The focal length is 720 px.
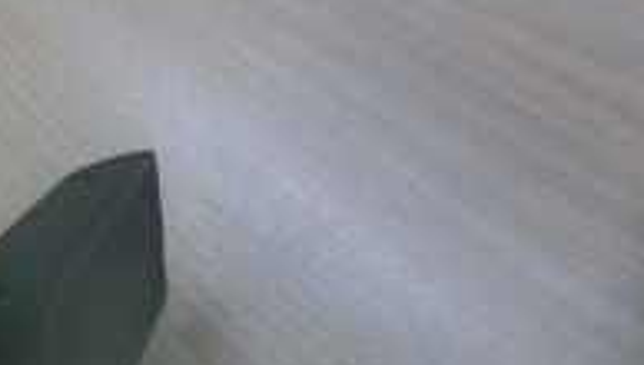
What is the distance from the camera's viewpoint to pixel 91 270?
7.6 cm

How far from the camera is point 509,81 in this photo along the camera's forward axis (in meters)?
0.122

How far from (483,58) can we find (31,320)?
8.7 centimetres

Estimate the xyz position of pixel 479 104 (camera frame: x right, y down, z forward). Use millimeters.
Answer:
(27, -13, 120)

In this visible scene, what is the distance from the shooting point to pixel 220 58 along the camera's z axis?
0.132 metres

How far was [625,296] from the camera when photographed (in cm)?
10.2

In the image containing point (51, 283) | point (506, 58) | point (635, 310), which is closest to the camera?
point (51, 283)

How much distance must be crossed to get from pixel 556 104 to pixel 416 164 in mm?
26

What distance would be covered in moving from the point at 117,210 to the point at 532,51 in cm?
7.7

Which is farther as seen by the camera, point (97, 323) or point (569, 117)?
point (569, 117)

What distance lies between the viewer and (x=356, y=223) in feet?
0.372

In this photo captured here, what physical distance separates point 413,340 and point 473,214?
0.022 m

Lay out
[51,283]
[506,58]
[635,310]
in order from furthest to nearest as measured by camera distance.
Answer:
[506,58] > [635,310] > [51,283]

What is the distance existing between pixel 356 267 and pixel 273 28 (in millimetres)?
50

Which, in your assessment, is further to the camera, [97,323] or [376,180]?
[376,180]

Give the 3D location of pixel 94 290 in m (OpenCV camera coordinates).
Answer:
(-0.023, 0.011, 0.076)

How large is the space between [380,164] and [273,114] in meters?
0.021

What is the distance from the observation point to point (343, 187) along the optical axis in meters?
0.117

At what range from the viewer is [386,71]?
0.413 ft

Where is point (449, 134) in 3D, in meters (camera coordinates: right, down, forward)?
(0.021, -0.008, 0.119)

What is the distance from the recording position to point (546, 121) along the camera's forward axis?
11.7cm

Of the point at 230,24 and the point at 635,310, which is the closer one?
the point at 635,310

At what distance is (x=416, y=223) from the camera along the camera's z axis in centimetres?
11.2
